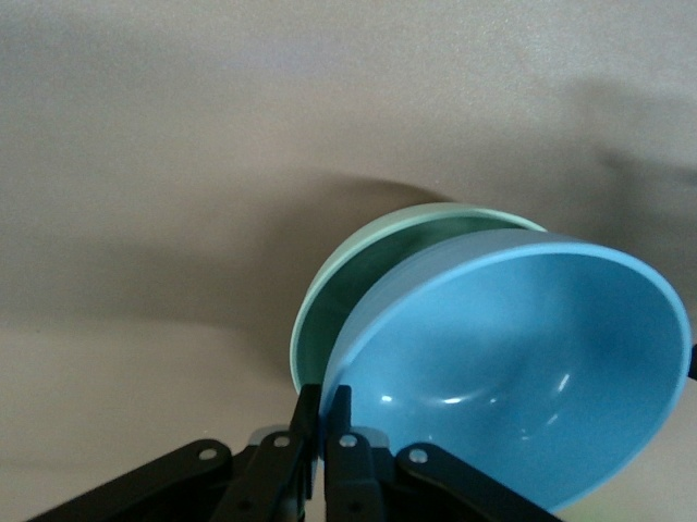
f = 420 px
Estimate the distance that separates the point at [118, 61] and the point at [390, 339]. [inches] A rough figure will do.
6 in

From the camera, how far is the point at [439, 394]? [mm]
195 mm

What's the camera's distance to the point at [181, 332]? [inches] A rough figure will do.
9 in

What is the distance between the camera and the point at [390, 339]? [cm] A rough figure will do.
18 cm

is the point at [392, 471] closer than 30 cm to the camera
yes

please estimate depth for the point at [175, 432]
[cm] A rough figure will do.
26 cm

